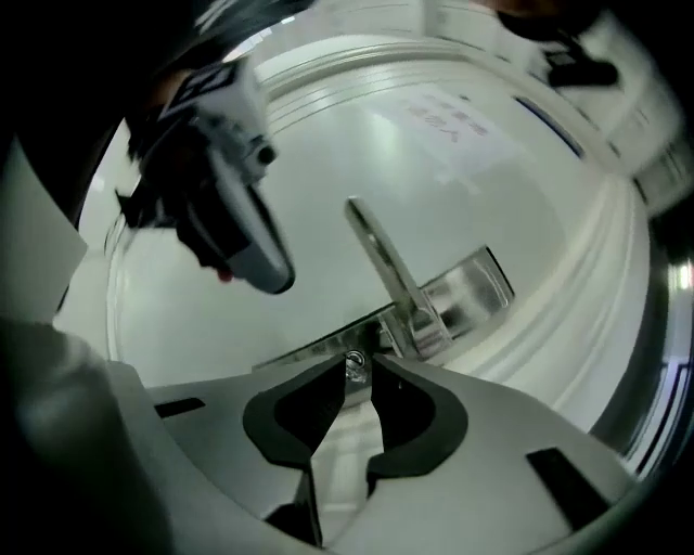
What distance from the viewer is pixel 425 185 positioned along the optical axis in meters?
0.194

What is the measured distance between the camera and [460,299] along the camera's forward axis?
154 mm

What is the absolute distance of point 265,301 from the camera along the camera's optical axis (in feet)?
0.644

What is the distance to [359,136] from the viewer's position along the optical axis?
0.234 metres

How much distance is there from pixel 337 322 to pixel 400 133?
12.33 inches

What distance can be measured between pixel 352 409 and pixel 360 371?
4.3cm

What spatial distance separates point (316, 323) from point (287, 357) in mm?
55

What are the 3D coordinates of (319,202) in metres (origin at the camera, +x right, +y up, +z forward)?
(-0.043, 0.103, 0.215)

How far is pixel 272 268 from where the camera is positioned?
0.086 meters

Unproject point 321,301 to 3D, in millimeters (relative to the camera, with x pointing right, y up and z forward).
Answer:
(-33, -30, 184)

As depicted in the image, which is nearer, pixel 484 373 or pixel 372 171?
pixel 484 373

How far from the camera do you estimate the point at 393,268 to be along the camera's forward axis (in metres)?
0.108

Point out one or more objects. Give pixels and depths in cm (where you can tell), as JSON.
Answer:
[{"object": "lever", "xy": [378, 261]}, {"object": "plate", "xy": [470, 291], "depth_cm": 15.4}, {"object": "small shiny key", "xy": [356, 368], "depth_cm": 14.9}]

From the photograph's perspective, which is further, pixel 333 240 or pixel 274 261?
pixel 333 240

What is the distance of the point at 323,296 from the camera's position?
185mm

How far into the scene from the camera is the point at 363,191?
20.7 centimetres

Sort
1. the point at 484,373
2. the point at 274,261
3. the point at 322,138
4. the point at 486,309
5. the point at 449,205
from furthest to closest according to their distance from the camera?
the point at 322,138, the point at 449,205, the point at 486,309, the point at 484,373, the point at 274,261

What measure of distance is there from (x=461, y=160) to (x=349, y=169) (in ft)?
0.574
